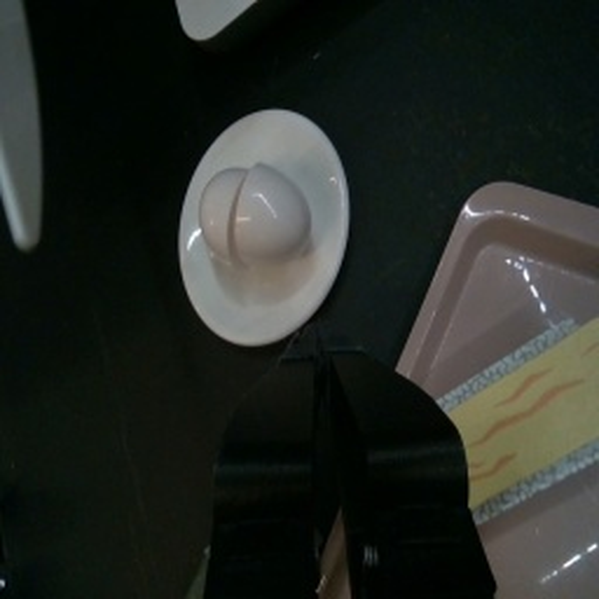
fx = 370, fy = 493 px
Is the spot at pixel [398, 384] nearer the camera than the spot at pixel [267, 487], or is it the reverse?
The spot at pixel [267, 487]
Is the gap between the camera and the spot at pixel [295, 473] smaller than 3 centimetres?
No
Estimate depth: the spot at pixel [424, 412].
8.2 centimetres
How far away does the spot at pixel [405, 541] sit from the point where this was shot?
6.9 centimetres
